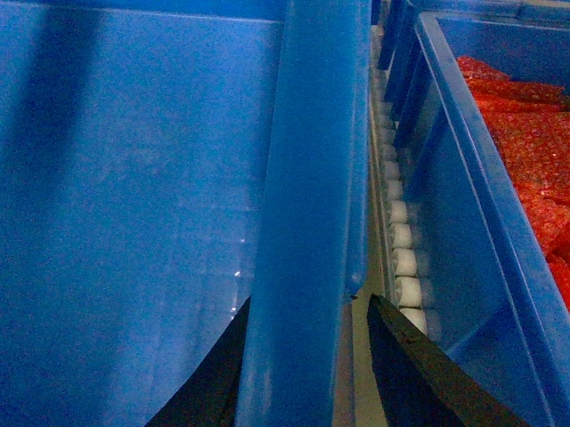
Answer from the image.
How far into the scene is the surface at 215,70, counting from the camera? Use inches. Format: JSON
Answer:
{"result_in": 10.4}
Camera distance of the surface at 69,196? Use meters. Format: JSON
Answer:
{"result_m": 0.236}
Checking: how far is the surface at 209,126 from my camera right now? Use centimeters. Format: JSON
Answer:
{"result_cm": 25.2}
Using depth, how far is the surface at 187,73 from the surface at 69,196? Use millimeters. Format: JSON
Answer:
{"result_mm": 121}
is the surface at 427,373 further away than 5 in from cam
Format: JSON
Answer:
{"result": false}
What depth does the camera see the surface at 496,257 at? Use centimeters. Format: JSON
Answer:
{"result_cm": 20.0}
